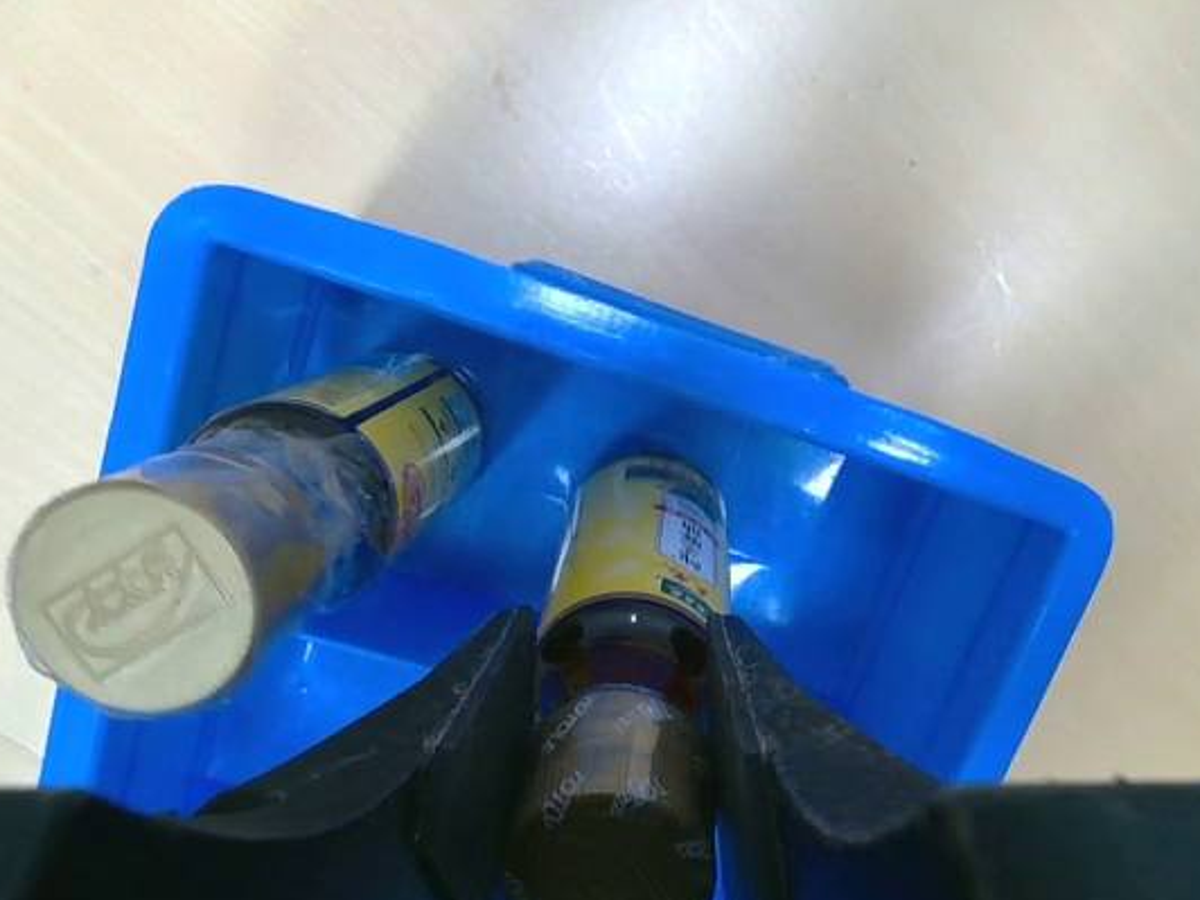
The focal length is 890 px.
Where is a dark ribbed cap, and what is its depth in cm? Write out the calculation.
Location: (612, 828)
Edge pixels: (513, 823), (713, 823)
Size in pixels = 713 - 513 = 200 px
True size ≈ 2.5 cm
Distance from the camera = focal length × true size / size in pixels = 890 × 2.5 / 200 = 11.1 cm
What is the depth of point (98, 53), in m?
0.219
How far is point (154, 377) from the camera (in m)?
0.162
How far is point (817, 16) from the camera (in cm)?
23.0
